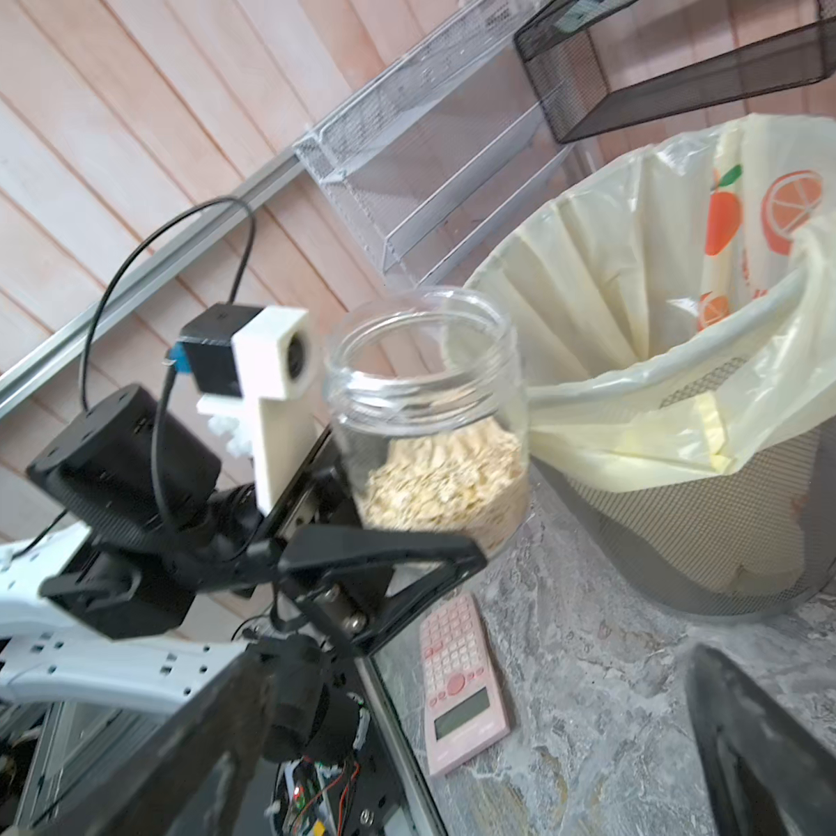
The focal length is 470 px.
less depth (the jar vs the bag):
the jar
the jar grasp width:
0.08 meters
